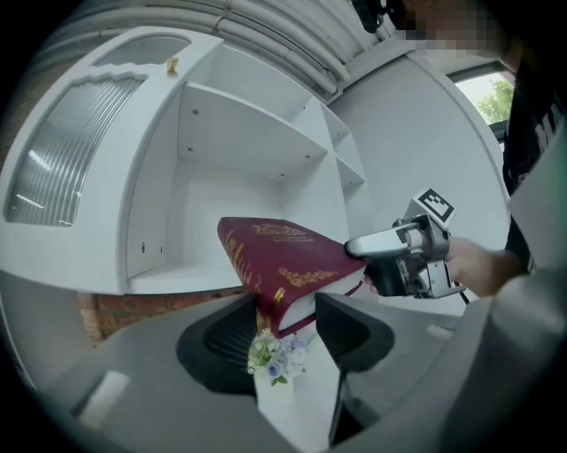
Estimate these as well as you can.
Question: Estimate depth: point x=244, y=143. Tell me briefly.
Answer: Depth: 31.1 centimeters.

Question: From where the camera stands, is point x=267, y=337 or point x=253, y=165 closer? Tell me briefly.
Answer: Pretty sure it's point x=267, y=337.

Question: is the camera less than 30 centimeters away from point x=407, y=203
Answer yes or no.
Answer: No.

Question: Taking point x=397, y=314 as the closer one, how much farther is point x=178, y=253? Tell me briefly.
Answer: Around 23.1 centimeters, I think.

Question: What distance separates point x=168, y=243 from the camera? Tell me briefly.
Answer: The camera is 27.5 centimeters from point x=168, y=243.

